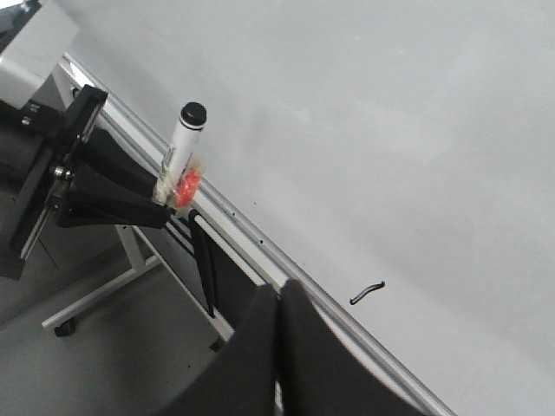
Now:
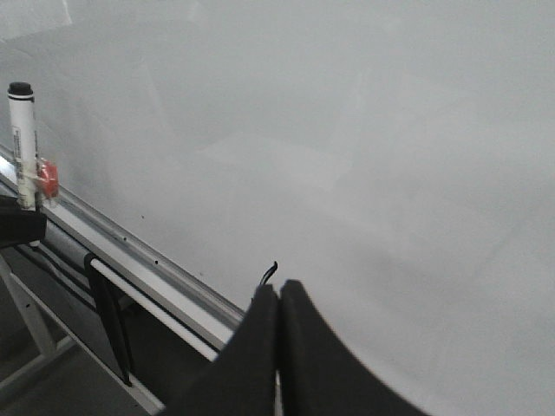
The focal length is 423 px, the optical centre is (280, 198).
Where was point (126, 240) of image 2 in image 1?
[234, 215]
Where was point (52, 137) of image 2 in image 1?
[177, 115]
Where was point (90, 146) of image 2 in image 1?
[214, 134]
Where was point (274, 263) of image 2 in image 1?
[381, 282]
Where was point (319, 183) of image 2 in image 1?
[446, 237]
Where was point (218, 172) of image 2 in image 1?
[341, 195]
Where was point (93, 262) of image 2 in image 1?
[197, 218]
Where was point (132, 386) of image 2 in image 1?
[214, 317]
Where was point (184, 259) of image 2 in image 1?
[289, 248]
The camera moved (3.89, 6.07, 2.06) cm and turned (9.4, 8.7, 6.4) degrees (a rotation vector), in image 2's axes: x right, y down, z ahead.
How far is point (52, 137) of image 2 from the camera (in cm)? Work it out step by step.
Match in image 1: (177, 115)
Lens distortion: small
With the camera's turn undone = (177, 115) rotated by (-9.4, -8.7, -6.4) degrees = (103, 199)
Disparity in y = 199 - 137 = 62 px
Pixels from centre = 199 - 198 = 1 px
Depth = (focal length * move down - pixels from centre * move ahead) / disparity = (423 * 6.07 - 1 * 2.06) / 62 = (2567.61 - 2.06) / 62 = 2565.55 / 62 = 41.4 cm
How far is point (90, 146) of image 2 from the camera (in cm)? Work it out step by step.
Match in image 1: (214, 134)
Lens distortion: small
With the camera's turn undone = (214, 134) rotated by (-9.4, -8.7, -6.4) degrees = (144, 214)
Disparity in y = 214 - 146 = 68 px
Pixels from centre = 214 - 198 = 16 px
Depth = (focal length * move down - pixels from centre * move ahead) / disparity = (423 * 6.07 - 16 * 2.06) / 68 = (2567.61 - 32.96) / 68 = 2534.65 / 68 = 37.3 cm
